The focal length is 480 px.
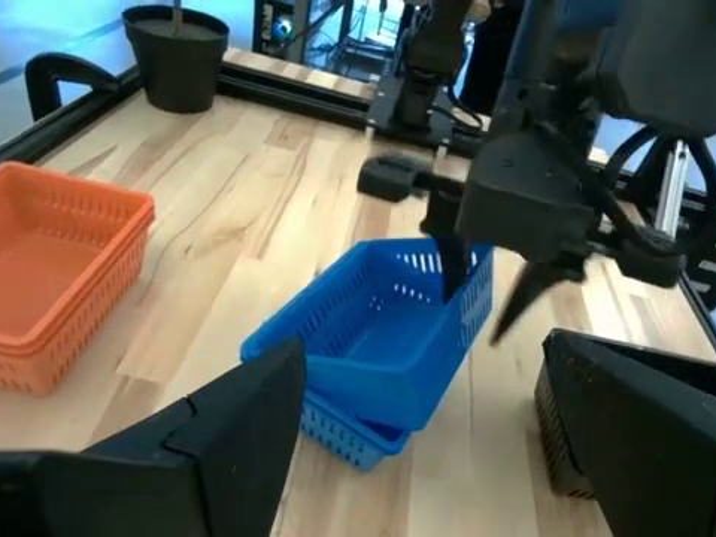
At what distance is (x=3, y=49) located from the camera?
8.416ft

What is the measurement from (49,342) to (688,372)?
0.447m

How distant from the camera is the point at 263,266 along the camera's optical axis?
0.449 meters

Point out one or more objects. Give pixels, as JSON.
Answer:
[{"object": "blue baskets", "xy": [379, 351]}]

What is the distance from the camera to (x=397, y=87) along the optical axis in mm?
772

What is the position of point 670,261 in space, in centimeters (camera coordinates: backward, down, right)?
(-23.5, -0.3, 15.8)

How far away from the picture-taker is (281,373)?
3.47 inches

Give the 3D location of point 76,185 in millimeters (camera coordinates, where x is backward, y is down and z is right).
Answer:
(-376, -63, -212)

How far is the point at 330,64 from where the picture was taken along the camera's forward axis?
291.0 cm

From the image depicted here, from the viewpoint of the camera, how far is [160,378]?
0.343m

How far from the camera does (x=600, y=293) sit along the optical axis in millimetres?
524

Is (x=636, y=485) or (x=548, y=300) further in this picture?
(x=548, y=300)

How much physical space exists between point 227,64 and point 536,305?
1.872 ft

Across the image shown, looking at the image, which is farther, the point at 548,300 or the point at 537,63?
the point at 548,300

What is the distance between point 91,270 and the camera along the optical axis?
1.016 ft

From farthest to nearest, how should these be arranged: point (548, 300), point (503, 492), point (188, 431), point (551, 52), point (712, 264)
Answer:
point (712, 264) > point (548, 300) > point (503, 492) > point (551, 52) > point (188, 431)

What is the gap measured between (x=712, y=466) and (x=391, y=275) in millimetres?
317

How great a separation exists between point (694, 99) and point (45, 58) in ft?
2.152
